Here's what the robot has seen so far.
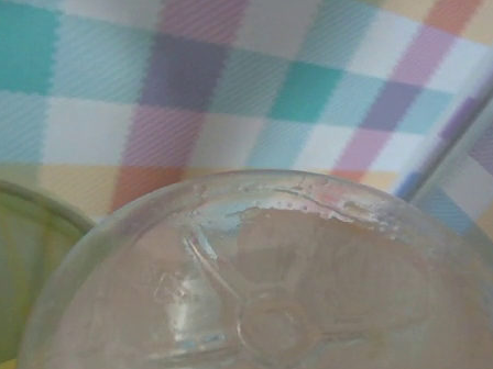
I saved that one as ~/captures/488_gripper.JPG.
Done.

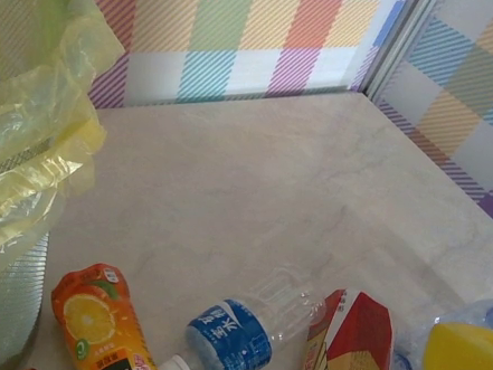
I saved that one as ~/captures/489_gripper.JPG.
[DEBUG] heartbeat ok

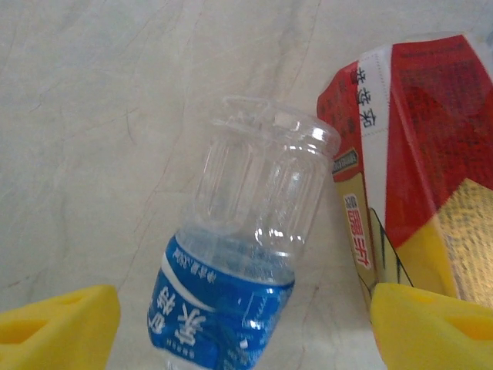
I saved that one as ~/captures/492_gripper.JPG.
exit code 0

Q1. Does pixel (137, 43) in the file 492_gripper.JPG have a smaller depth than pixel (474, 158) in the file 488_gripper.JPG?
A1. yes

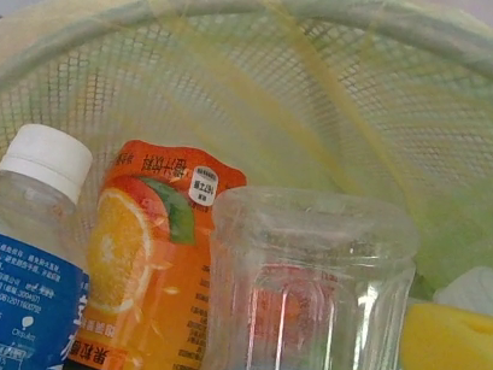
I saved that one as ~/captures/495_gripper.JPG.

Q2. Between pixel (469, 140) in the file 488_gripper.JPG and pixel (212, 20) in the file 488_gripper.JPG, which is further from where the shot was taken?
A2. pixel (469, 140) in the file 488_gripper.JPG

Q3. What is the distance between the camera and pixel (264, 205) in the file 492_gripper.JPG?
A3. 12.4 centimeters

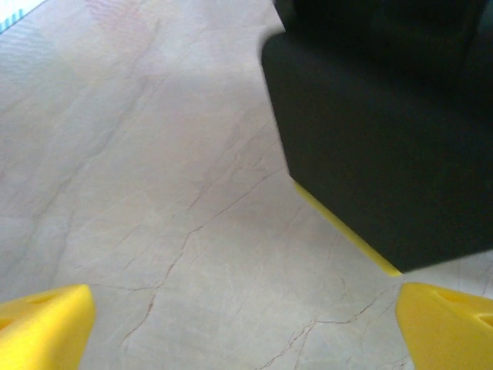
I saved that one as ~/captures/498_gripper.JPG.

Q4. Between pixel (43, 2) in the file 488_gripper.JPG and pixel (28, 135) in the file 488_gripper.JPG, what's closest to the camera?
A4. pixel (43, 2) in the file 488_gripper.JPG

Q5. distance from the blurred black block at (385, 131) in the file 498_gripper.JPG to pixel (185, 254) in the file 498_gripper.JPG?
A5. 15.1 centimeters

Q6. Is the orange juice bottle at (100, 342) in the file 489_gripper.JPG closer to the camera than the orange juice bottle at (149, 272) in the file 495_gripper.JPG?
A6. no

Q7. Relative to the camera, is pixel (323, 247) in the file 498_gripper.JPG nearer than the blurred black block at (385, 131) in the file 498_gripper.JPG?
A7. no

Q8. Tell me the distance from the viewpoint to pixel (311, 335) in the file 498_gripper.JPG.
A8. 14.1 centimeters

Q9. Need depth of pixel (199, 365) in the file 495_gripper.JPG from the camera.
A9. 17.5 centimeters

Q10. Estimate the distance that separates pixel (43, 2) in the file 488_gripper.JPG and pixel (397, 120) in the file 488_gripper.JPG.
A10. 53.6 centimeters

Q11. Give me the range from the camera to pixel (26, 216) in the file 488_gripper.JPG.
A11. 30.2 centimeters

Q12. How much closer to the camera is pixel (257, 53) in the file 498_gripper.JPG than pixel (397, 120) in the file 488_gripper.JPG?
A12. 44.2 centimeters

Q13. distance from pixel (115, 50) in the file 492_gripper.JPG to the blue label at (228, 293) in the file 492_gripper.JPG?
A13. 18.0 centimeters

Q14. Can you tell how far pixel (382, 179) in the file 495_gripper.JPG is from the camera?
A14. 20.6 centimeters

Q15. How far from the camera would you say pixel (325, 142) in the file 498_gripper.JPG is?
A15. 6.2 centimeters

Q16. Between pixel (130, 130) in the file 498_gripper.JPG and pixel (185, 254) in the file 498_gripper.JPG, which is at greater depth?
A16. pixel (130, 130) in the file 498_gripper.JPG

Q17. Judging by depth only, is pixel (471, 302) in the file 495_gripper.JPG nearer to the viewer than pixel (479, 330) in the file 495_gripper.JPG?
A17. no

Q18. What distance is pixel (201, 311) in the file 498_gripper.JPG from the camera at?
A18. 15.9 centimeters

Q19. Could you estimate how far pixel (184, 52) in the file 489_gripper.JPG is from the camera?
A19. 62.5 centimeters

